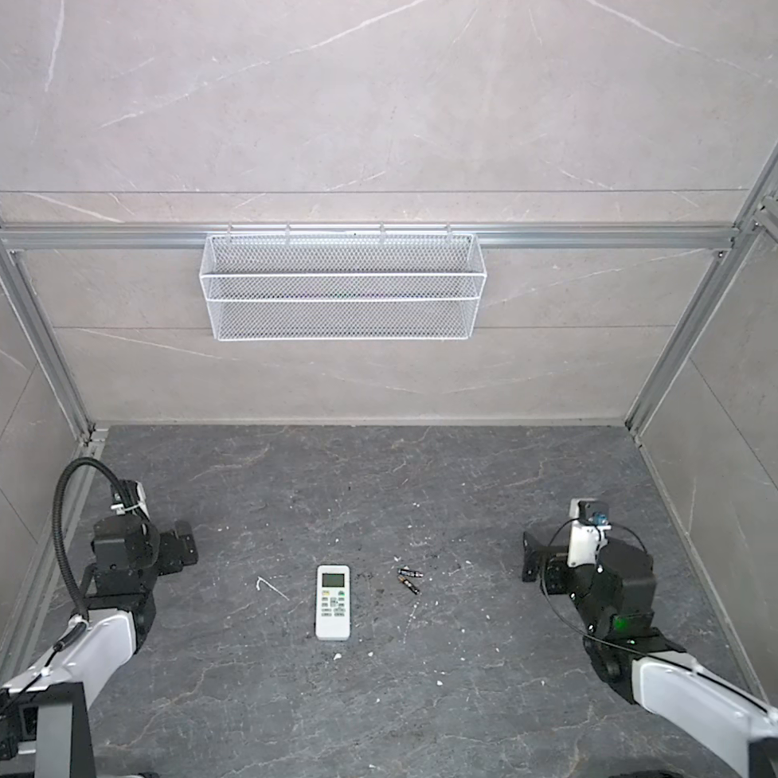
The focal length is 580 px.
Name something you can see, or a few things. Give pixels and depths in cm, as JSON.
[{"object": "white wire mesh basket", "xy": [293, 297], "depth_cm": 89.6}]
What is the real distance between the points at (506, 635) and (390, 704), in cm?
22.4
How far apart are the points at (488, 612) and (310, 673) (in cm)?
30.8
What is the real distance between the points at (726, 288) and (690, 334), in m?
0.10
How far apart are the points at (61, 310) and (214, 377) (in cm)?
29.6
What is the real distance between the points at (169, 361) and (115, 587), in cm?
56.8
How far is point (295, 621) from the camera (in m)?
0.95
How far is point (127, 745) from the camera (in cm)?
83.0
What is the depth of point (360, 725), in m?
0.85
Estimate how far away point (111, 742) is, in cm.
82.9
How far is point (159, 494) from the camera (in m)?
1.12
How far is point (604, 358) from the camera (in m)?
1.14
